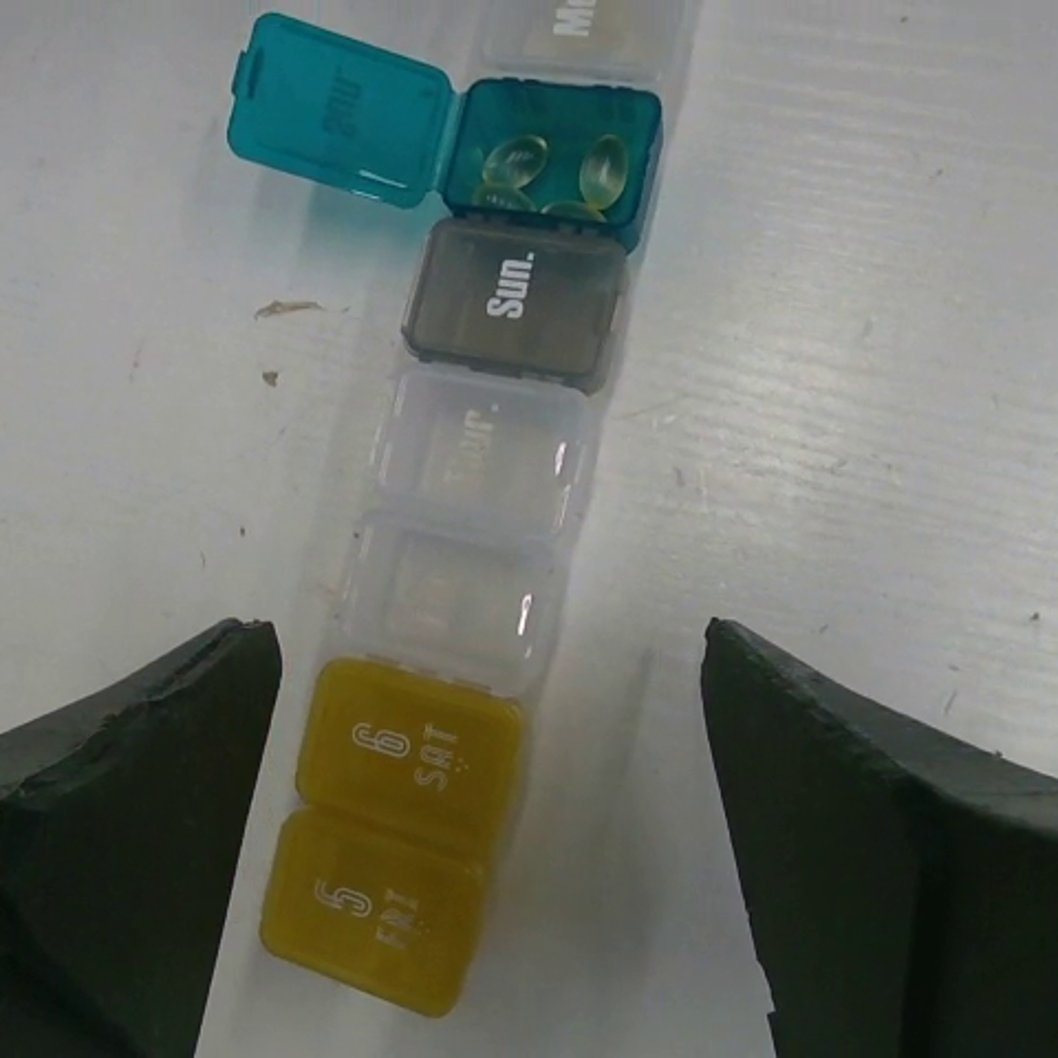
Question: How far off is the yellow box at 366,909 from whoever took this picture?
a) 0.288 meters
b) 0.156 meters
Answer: b

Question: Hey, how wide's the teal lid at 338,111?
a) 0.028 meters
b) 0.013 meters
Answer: a

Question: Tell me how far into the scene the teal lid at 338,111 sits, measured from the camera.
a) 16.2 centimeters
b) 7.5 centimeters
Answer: a

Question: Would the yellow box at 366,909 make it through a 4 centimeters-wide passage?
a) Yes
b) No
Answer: a

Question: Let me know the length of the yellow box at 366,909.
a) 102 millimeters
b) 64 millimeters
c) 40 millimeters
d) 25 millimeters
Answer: c

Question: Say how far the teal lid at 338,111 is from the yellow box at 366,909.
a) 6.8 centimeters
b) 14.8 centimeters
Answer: b

